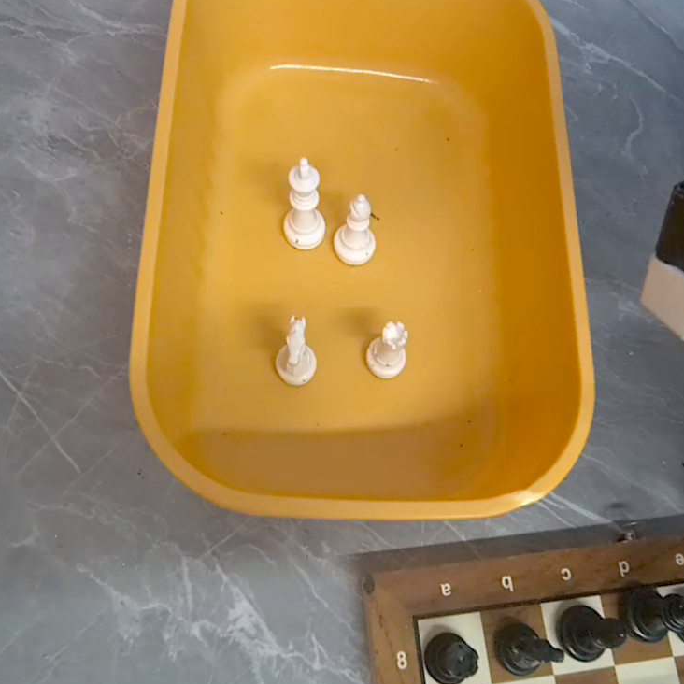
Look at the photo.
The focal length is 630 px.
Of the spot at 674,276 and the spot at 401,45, the spot at 401,45 is lower.
